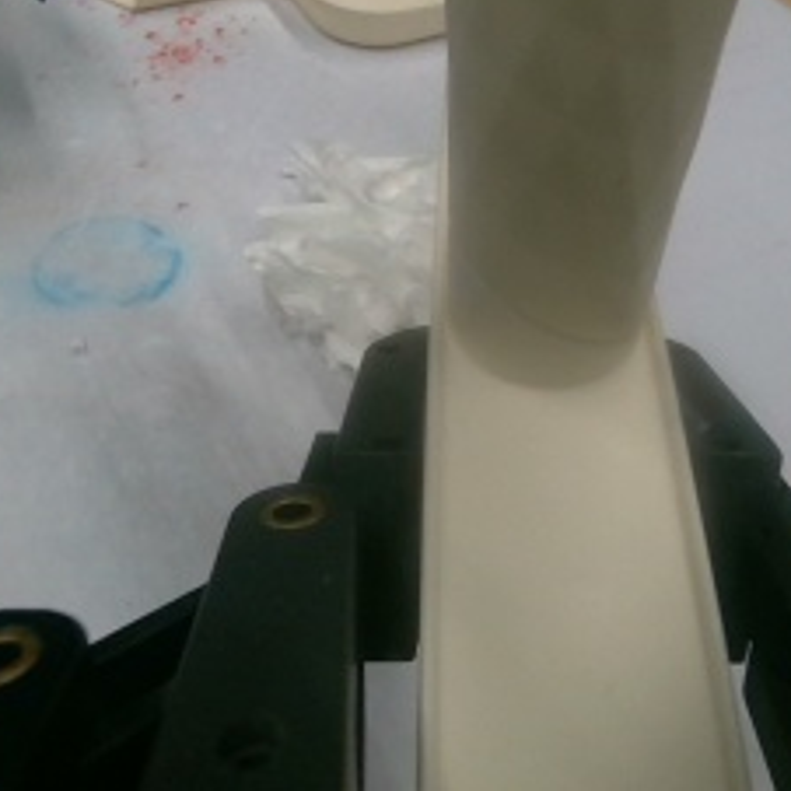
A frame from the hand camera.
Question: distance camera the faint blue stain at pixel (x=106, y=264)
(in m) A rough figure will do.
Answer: 0.26 m.

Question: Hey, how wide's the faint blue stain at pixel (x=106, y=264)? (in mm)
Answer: 48 mm.

